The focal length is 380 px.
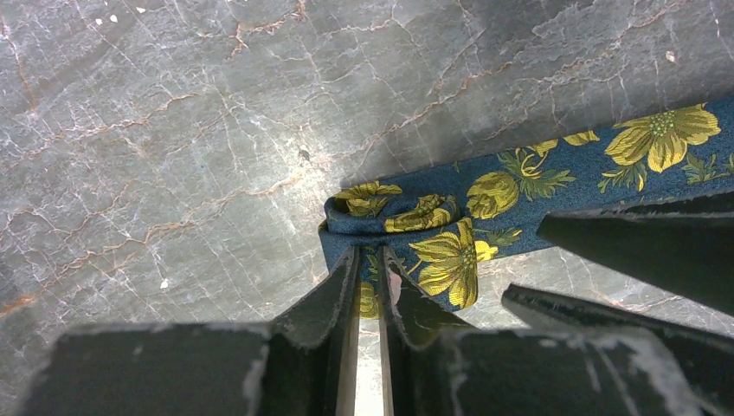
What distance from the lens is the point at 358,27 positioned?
163mm

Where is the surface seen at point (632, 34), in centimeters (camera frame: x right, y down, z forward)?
(11.1, -7.5, 15.8)

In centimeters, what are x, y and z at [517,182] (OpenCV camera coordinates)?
(6.4, -1.2, 16.5)

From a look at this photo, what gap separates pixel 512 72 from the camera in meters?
0.165

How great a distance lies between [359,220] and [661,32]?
0.495 ft

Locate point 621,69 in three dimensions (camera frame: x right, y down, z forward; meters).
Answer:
(0.109, -0.061, 0.162)

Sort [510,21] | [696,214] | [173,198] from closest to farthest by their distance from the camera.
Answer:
[696,214], [510,21], [173,198]

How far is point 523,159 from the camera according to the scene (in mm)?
163

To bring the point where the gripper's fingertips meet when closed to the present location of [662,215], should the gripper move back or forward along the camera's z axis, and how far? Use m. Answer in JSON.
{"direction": "back", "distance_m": 0.057}

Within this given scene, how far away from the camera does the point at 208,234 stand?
19.4 centimetres

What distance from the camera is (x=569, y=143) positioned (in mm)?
161

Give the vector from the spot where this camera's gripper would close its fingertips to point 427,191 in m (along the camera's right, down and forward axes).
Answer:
(0.027, -0.027, 0.021)

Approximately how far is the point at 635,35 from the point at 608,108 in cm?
3.1

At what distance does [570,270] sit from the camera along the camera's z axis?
0.191m

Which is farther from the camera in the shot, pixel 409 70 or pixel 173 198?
pixel 173 198

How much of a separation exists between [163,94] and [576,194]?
0.637 feet

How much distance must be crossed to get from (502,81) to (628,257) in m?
0.094

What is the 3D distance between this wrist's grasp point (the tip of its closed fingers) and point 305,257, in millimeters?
57

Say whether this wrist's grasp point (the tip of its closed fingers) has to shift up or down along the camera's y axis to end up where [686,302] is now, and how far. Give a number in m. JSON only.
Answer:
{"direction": "down", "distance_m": 0.029}

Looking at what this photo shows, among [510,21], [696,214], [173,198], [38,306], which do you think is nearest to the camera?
[696,214]

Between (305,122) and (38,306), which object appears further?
(38,306)

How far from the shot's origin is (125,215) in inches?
7.62

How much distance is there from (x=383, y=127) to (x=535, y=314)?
0.347 feet

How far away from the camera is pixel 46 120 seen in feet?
0.594

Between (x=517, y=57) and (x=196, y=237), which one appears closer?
(x=517, y=57)

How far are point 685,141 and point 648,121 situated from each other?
0.017m

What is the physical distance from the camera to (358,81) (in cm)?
16.9
